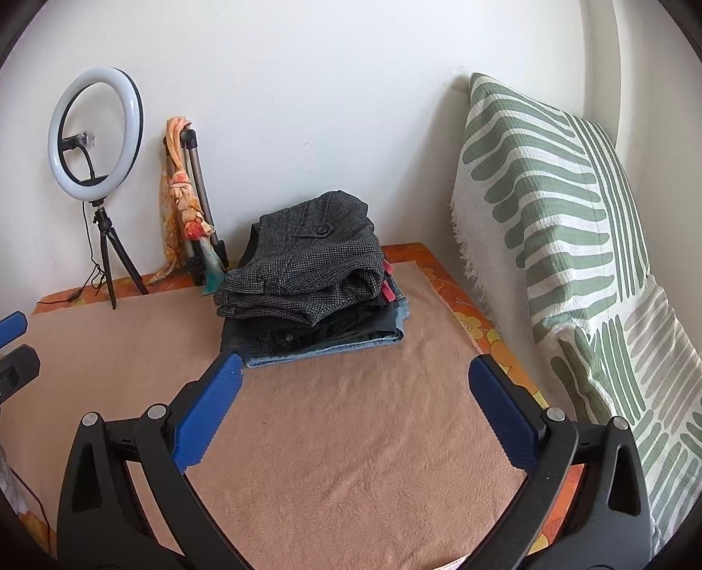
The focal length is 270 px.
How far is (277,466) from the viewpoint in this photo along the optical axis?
24.1 centimetres

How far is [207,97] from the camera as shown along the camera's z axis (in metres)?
0.36

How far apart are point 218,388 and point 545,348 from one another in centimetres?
44.0

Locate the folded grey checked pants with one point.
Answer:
[308, 267]

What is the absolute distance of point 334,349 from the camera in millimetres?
368

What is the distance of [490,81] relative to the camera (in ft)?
1.22

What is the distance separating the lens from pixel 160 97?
0.33 m

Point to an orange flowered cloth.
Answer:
(482, 334)

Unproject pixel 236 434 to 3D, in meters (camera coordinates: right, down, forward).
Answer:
(-0.133, 0.174, 0.267)

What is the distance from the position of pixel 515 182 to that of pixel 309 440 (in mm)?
485

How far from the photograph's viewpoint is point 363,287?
314 mm

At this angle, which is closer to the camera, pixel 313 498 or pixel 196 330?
pixel 313 498

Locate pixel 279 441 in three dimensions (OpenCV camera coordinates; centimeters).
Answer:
(-8.0, 17.5, 26.7)

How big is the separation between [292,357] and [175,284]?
33.7 cm

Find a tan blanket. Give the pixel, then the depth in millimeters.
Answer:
[353, 441], 271 millimeters

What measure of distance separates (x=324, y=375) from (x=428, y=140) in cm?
48.5

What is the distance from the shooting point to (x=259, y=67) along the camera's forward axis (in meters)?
0.35

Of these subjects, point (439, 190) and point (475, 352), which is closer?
point (475, 352)

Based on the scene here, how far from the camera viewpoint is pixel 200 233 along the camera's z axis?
41.4 centimetres

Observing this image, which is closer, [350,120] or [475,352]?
[475,352]
